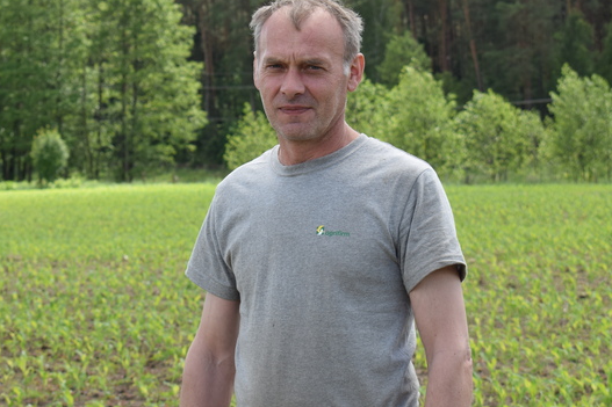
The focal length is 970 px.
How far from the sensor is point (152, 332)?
33.2 ft

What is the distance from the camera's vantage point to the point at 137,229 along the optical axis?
73.8 feet

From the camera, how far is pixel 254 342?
256cm

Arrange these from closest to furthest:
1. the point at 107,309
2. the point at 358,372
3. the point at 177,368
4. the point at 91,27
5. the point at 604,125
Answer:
the point at 358,372 < the point at 177,368 < the point at 107,309 < the point at 604,125 < the point at 91,27

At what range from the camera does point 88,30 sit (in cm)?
6148

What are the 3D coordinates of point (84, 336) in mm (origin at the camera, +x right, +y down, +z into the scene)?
(-2317, 1395, 10089)

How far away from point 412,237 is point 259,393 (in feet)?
1.93

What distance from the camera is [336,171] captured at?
2535 mm

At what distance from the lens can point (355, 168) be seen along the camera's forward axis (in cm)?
252

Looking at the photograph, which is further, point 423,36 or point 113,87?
point 423,36

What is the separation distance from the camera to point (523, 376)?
787cm

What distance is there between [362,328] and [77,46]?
5905 cm

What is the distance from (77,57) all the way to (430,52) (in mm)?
28802

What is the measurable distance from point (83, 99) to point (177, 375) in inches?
2129

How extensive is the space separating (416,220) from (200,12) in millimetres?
72365

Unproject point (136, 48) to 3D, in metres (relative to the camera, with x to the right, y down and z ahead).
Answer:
(-10.52, -9.66, 60.16)

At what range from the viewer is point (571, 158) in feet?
158

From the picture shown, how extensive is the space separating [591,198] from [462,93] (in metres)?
41.4

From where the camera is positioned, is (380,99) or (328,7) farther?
(380,99)

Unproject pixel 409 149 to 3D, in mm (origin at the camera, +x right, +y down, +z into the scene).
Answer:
(5236, -2769, 49696)

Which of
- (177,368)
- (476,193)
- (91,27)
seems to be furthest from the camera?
(91,27)

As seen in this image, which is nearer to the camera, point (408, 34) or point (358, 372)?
point (358, 372)

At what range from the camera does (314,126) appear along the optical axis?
2541 millimetres
